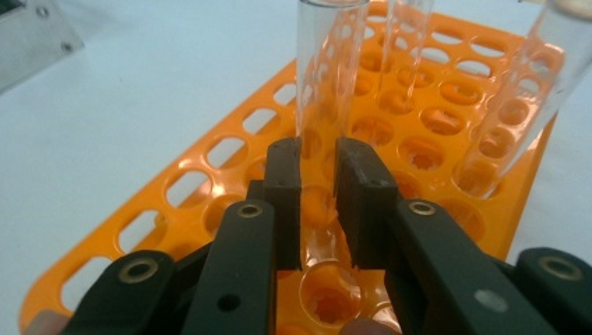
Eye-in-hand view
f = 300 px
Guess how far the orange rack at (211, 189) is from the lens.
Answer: 119 mm
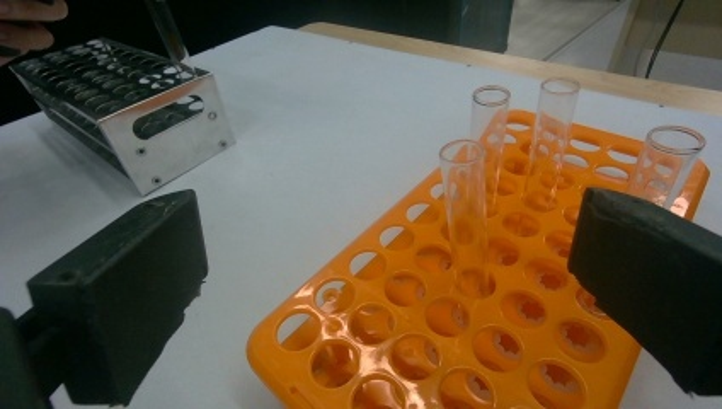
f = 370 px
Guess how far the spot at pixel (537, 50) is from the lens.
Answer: 2169 mm
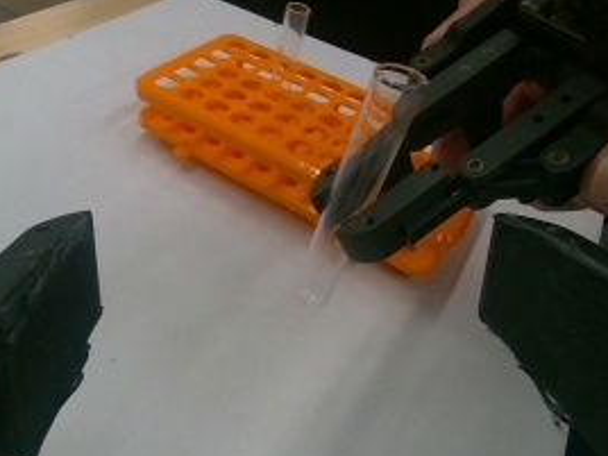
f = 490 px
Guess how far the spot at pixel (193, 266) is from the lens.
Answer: 296 mm
